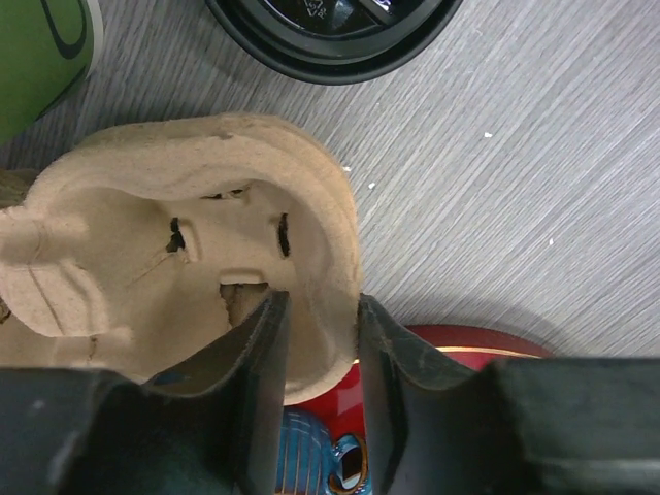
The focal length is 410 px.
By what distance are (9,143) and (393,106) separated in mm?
166

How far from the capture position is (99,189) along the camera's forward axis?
0.386 ft

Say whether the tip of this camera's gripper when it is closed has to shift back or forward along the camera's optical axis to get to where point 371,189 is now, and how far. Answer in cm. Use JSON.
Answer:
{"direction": "forward", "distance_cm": 4.2}

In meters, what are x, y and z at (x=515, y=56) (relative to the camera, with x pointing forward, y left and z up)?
(0.162, -0.074, 0.078)

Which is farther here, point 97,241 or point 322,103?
point 322,103

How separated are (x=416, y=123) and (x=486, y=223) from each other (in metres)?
0.07

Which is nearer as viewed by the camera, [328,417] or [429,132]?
[429,132]

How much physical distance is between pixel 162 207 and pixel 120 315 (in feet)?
0.14

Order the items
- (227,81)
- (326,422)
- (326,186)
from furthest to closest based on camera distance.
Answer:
(326,422) → (227,81) → (326,186)

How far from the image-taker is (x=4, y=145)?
17.4cm

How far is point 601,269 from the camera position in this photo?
0.730 feet

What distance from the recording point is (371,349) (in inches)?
4.21

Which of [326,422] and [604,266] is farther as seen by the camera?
[326,422]

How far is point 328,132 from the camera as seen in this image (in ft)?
0.58

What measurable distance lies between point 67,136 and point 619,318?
0.31 m

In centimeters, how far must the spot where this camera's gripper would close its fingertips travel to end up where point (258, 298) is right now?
3.3

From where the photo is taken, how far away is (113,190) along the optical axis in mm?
125

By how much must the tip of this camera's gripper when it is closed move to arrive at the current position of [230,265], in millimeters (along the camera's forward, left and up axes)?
(17, 38, 12)

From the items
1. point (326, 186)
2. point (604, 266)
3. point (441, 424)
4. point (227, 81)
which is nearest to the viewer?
point (441, 424)

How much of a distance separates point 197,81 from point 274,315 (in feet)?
0.34

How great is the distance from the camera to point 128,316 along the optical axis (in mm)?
140

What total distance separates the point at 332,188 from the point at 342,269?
24mm

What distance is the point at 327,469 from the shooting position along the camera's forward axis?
23.6cm

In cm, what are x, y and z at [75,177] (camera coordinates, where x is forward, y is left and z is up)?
(11.0, 7.0, 2.0)

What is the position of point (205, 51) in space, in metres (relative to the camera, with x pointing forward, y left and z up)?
(0.157, 0.049, 0.078)

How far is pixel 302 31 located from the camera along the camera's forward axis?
115mm

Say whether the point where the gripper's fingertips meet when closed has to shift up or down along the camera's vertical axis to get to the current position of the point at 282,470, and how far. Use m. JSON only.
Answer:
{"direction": "down", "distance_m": 0.105}
